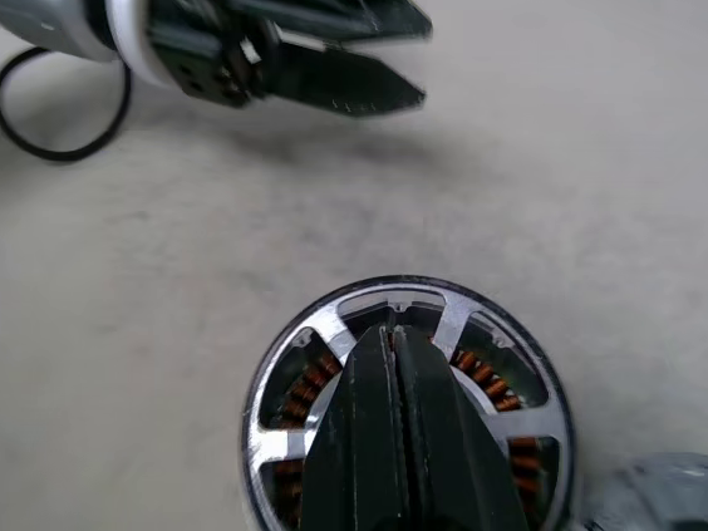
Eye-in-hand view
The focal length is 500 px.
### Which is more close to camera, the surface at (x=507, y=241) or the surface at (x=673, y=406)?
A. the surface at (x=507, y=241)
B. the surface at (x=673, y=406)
B

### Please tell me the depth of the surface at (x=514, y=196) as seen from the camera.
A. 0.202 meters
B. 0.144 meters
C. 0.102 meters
A

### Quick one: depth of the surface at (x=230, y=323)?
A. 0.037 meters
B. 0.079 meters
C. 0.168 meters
C

